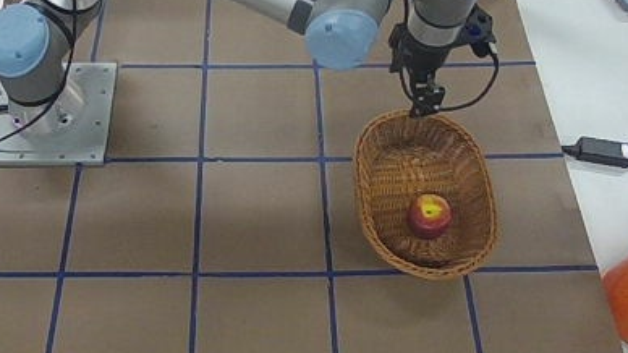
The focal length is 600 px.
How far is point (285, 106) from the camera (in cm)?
125.2
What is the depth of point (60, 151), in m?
1.181
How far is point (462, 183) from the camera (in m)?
1.114
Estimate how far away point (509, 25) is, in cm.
135.4
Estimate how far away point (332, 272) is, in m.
1.063
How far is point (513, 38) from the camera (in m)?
1.340
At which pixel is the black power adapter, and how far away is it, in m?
(589, 149), 1.257 m
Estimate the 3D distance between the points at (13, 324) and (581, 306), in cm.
97.6
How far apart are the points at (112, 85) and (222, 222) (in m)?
0.402
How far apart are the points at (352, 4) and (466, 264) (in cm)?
52.2
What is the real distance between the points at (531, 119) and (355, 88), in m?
0.364
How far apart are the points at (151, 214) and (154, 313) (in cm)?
19.2
